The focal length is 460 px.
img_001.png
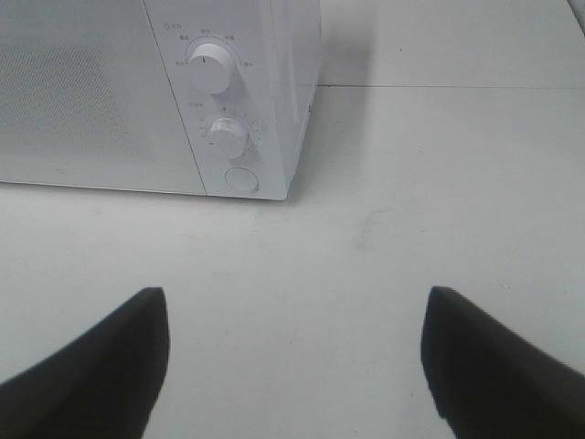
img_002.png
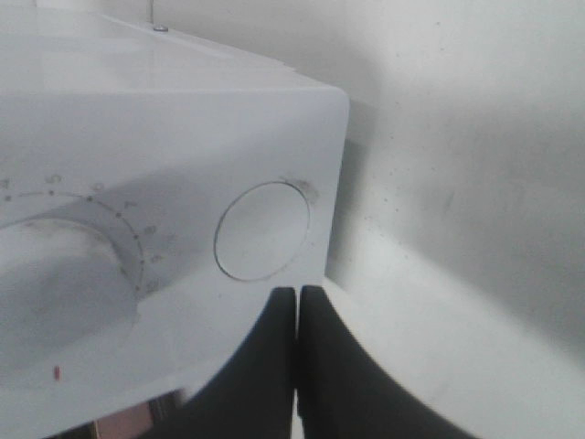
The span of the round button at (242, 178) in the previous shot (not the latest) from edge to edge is 3.5 cm.
